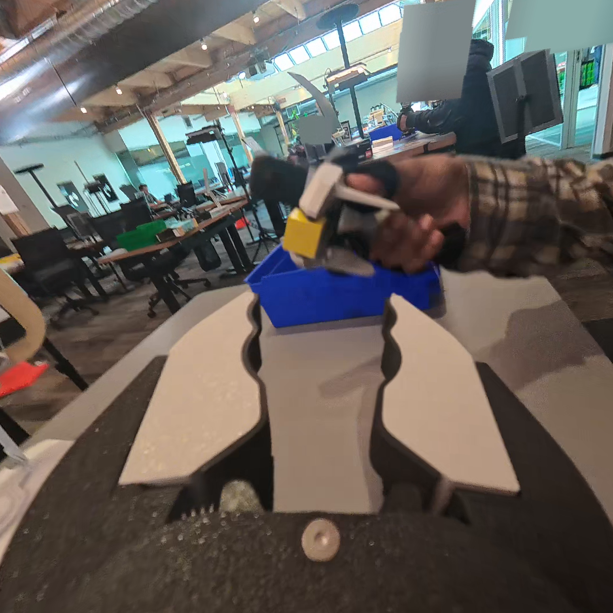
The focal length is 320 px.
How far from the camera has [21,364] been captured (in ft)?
9.217

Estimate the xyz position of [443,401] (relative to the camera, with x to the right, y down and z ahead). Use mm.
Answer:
(34, 24, 76)

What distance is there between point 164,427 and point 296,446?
27.8 centimetres

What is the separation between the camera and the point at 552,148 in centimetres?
413.8

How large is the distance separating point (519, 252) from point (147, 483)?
0.324m

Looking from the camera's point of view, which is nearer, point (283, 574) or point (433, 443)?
point (283, 574)

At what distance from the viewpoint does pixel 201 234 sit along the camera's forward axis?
103.18 inches

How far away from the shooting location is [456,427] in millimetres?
69

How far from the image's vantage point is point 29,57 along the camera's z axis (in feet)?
13.258

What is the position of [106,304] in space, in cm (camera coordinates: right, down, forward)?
(-255.2, -1.6, 429.1)

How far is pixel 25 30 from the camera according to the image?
13.781ft

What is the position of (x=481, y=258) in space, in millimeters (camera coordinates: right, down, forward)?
(160, -44, 282)

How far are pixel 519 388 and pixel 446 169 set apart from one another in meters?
0.216

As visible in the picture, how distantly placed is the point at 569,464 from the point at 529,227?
0.271 m

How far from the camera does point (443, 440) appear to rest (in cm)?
6.6

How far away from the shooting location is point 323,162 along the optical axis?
21.7 centimetres

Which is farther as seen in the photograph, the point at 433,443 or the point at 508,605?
the point at 433,443

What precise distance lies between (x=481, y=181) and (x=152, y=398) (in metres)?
0.289

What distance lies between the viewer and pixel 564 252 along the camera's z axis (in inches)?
11.30

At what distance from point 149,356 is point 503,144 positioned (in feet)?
6.264
